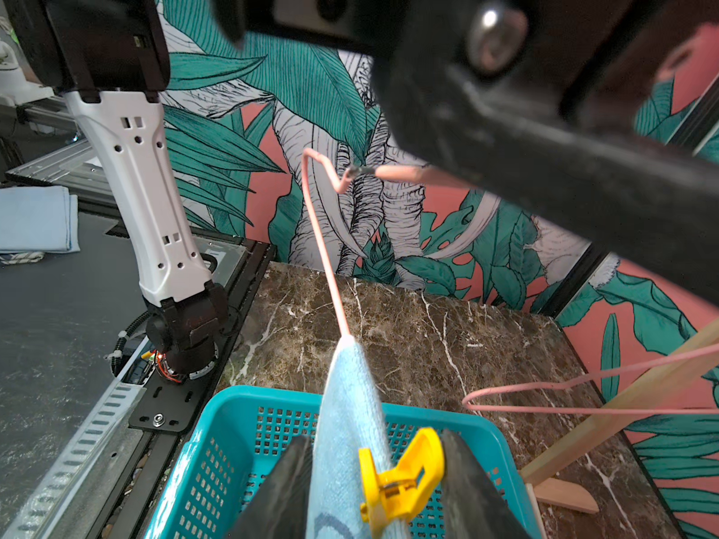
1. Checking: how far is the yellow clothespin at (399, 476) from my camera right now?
9.3 centimetres
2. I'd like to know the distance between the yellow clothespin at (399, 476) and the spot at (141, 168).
33.6 centimetres
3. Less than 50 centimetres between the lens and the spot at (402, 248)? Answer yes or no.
no
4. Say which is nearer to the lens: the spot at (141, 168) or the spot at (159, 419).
the spot at (141, 168)
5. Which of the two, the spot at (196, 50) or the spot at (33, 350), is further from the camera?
the spot at (196, 50)
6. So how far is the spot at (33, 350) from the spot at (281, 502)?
55.9 centimetres
